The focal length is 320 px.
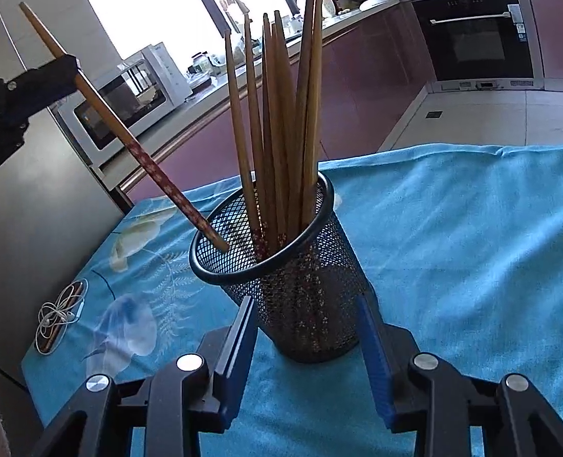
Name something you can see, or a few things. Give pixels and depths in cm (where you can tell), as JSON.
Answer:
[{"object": "coiled white cable", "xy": [61, 312]}, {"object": "black mesh holder", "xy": [298, 261]}, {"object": "blue tablecloth", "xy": [533, 257], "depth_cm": 15.8}]

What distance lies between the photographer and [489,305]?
158 millimetres

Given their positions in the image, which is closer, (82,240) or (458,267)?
(458,267)

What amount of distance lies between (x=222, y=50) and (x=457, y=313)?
1646 mm

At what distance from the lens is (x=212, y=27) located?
5.075 ft

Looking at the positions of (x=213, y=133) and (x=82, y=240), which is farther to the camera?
(x=213, y=133)

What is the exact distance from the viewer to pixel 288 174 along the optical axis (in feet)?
0.599

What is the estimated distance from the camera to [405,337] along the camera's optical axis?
3.45 inches

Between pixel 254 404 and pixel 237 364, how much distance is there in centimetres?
13.4

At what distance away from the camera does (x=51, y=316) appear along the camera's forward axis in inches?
17.09

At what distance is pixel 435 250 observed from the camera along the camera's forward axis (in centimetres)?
21.2

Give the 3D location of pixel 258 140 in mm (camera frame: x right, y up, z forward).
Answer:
(-15, 56, 193)

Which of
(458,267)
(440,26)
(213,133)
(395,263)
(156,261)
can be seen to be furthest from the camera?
(440,26)

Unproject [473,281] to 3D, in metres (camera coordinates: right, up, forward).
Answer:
(0.125, -0.035, 0.176)

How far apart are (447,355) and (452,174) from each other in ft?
0.556

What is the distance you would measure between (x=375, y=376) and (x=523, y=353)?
11.8 cm

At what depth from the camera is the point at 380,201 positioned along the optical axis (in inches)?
11.14

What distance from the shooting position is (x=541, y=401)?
0.159ft
